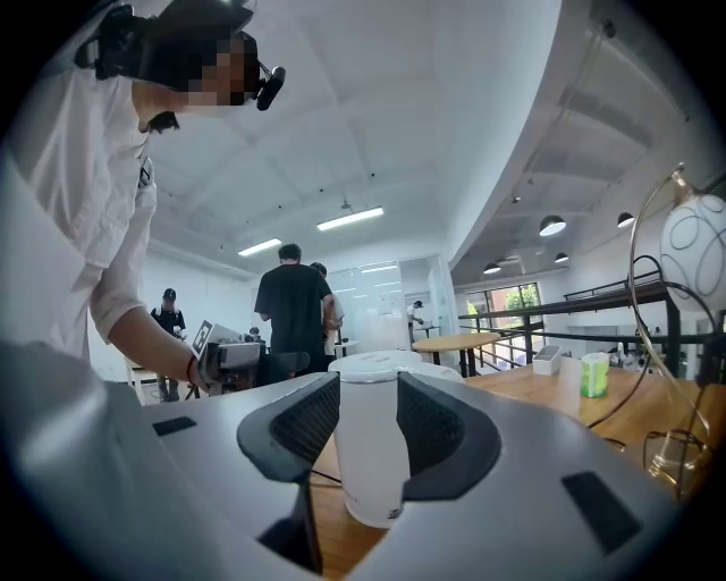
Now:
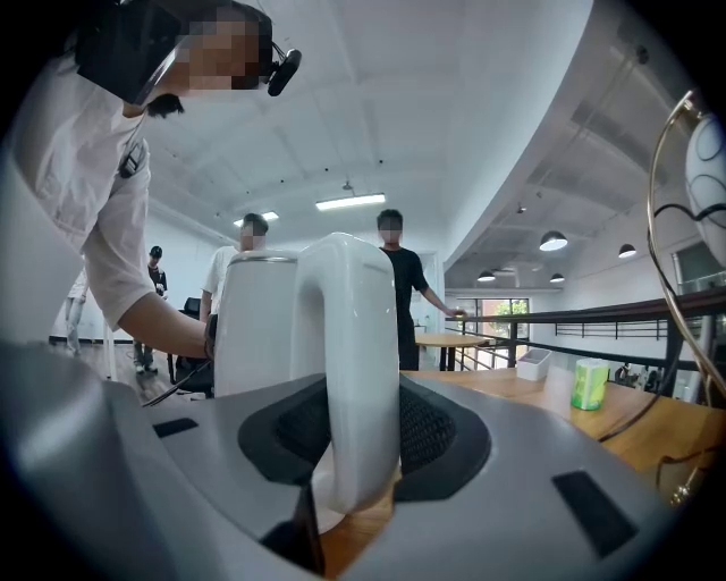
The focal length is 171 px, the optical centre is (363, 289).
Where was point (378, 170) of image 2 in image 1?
[371, 184]
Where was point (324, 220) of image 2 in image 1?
[327, 239]
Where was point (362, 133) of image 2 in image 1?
[351, 151]
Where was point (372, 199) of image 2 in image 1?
[371, 213]
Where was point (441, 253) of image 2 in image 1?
[445, 254]
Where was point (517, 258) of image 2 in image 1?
[519, 245]
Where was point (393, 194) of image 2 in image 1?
[390, 206]
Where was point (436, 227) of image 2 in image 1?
[436, 230]
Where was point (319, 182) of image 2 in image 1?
[316, 203]
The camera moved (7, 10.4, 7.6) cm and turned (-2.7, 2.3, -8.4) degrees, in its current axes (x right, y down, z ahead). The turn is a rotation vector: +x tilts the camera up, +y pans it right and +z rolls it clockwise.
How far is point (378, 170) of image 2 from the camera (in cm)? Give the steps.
Match in image 1: (371, 184)
Lens distortion: too large to triangulate
Depth by eye ≈ 292.7 cm
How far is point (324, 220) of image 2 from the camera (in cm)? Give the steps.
Match in image 1: (327, 239)
Lens distortion: small
Without the rotation = (327, 239) rotated by (2.7, -2.3, 8.4) degrees = (328, 224)
Disparity in x = 328 - 324 = 4 px, too small to triangulate
Depth by eye ≈ 418.6 cm
